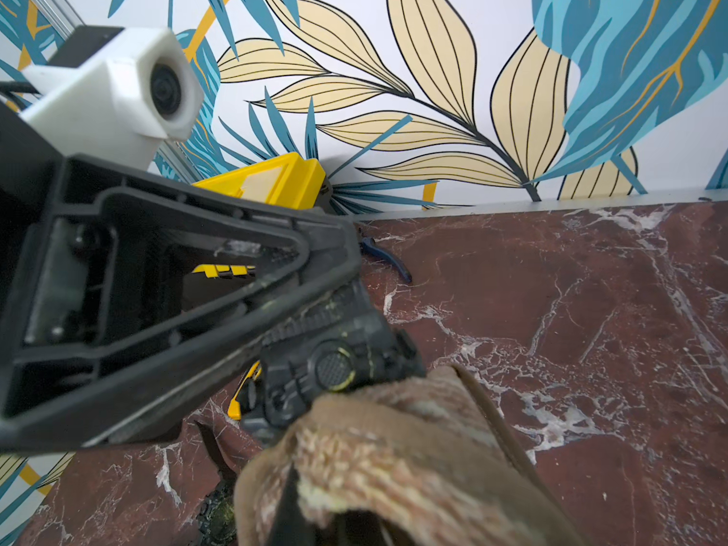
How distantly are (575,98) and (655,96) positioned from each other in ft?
0.224

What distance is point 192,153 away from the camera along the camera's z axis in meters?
0.668

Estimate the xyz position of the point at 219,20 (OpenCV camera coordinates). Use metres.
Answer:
(-0.212, -0.344, 0.440)

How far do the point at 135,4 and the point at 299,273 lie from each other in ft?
2.104

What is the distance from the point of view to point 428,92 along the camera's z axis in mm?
439

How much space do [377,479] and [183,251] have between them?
0.270 feet

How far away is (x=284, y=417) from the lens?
0.267 ft

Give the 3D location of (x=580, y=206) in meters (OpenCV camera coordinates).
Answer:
(0.276, -0.081, 0.459)

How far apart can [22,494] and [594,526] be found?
2.579 ft

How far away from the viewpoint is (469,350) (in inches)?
15.28

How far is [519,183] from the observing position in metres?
0.497

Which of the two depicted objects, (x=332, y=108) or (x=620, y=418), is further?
(x=332, y=108)

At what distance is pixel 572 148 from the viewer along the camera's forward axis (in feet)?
1.451

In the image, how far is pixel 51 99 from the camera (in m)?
0.091

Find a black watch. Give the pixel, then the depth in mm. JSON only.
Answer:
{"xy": [333, 371], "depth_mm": 81}

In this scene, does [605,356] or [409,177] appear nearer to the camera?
[605,356]

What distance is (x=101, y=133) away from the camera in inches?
4.16

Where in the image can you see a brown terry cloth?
[393, 453]

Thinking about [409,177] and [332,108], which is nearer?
[332,108]
